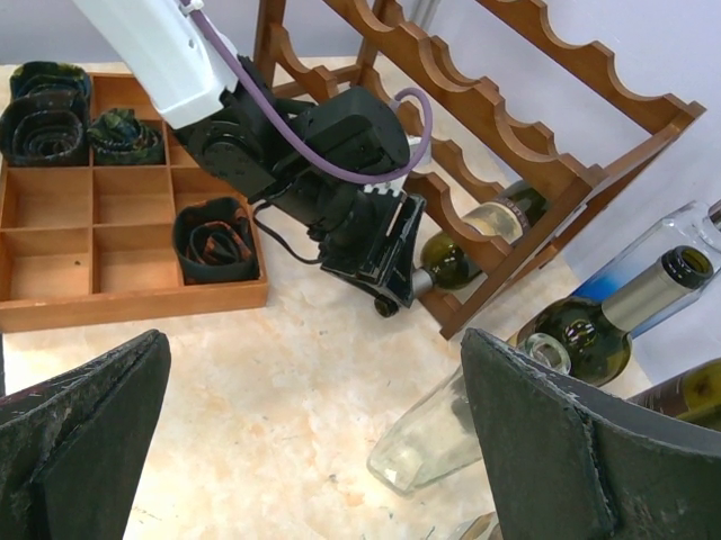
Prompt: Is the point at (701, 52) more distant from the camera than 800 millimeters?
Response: no

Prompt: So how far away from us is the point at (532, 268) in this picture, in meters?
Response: 0.642 meters

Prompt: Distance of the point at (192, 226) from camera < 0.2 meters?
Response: no

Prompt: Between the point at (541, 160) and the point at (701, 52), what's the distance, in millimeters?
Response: 297 millimeters

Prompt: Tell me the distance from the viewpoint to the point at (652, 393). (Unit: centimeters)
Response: 46.9 centimeters

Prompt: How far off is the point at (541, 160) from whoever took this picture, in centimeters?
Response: 41.6 centimeters

